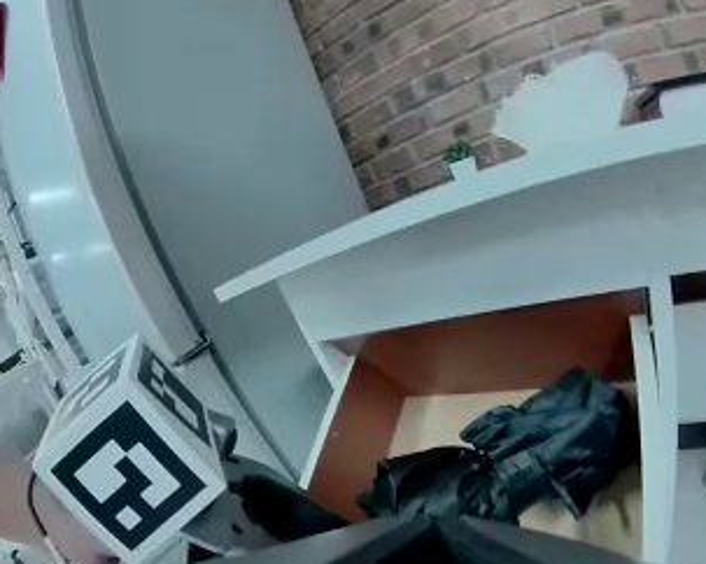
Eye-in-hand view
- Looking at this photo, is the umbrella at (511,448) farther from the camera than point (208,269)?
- nope
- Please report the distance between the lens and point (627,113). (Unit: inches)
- 20.0 in
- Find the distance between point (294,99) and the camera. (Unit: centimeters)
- 73.2 cm
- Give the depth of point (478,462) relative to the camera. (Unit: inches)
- 8.4 in
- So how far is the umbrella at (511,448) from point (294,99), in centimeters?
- 75.6 cm
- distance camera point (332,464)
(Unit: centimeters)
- 31.8 cm
